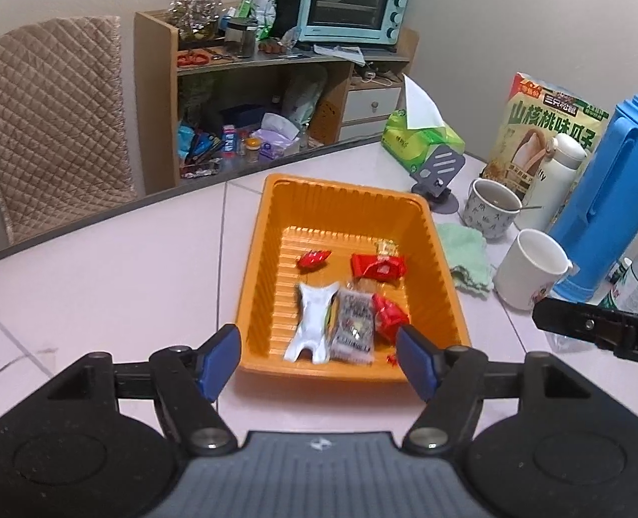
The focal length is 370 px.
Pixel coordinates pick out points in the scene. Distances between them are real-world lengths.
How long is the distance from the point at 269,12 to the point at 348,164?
2.402 feet

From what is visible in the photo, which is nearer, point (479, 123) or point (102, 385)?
point (102, 385)

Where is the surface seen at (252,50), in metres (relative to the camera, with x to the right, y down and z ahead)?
(-0.184, -0.569, 0.893)

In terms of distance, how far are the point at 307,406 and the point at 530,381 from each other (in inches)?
11.16

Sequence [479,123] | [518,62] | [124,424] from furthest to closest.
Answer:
[479,123] > [518,62] > [124,424]

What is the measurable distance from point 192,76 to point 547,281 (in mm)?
1233

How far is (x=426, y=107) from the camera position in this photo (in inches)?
23.82

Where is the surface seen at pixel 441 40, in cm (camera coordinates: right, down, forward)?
(42.9, -75.7, 108.7)

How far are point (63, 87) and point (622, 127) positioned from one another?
3.730 feet

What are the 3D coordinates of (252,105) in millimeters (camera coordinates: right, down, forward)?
(-240, -551, 1248)

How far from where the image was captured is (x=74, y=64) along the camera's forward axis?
699 millimetres

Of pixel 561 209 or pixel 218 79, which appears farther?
pixel 218 79

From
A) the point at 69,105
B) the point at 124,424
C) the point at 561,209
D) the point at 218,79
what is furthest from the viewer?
the point at 218,79

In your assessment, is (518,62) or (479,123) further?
(479,123)

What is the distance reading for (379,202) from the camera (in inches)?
19.00

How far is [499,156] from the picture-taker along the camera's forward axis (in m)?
0.604

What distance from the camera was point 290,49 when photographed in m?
0.990

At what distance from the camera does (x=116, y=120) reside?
86.5 centimetres

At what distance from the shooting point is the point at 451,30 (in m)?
1.035

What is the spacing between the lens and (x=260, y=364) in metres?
0.282

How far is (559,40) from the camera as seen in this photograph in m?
0.763

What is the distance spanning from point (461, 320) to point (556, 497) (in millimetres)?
322

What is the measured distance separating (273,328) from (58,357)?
0.234 m
